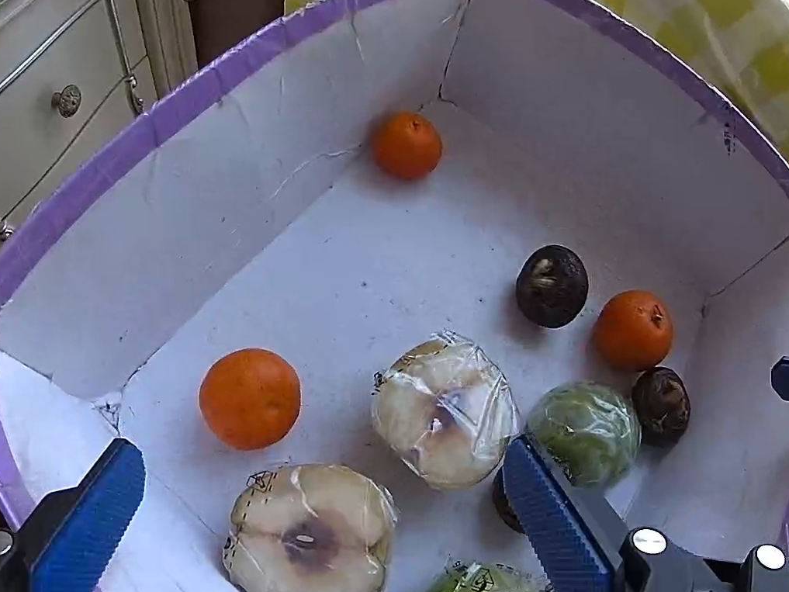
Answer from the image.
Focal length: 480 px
quick one: does the cream dresser at [7, 53] move right or left to get to the purple-rimmed box at [240, 218]?
Options: left | right
=> right
Down or up in the picture: which way must the purple-rimmed box at [240, 218] go to end up at the cream dresser at [7, 53]?
Options: down | up
=> up
where is the orange at [248, 393] relative to the cream dresser at [7, 53] in camera left/right, up/down, forward/back terms?
Options: left by 8 inches, then up by 9 inches, then back by 3 inches | left by 8 inches, then down by 9 inches, then back by 3 inches | right by 8 inches, then down by 9 inches, then back by 3 inches | right by 8 inches, then up by 9 inches, then back by 3 inches
=> right by 8 inches, then down by 9 inches, then back by 3 inches
Is the orange at [248, 393] wider than 0.84 inches in width?
Options: Yes | No
=> Yes
Pretend the robot grabs the purple-rimmed box at [240, 218] and brings it to the dark brown round fruit at [550, 288]. Does the gripper carry it left or right in the frame?
Options: right | left
=> right
To place the dark brown round fruit at [550, 288] at the cream dresser at [7, 53], would a person move it down or up in the picture?
Options: up | down
=> up
